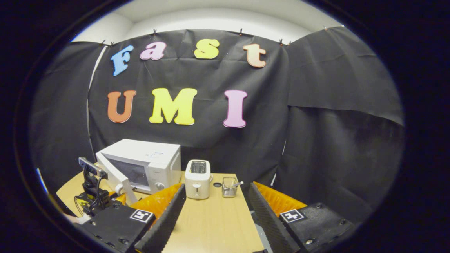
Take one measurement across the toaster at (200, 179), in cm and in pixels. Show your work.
Actual size ≈ 13.7 cm
Opposite edges: (184, 179), (212, 179)
Size in the image = 212 - 184 = 28 px
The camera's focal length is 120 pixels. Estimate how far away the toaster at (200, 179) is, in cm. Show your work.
Distance from the camera = focal length · actual size / size in the image = 120 · 13.7 / 28 = 58.7 cm
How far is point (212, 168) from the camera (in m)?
1.00
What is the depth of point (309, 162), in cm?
60.3
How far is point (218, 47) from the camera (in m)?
0.79
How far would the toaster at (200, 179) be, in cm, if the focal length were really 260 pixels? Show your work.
Distance from the camera = focal length · actual size / size in the image = 260 · 13.7 / 28 = 127.2 cm
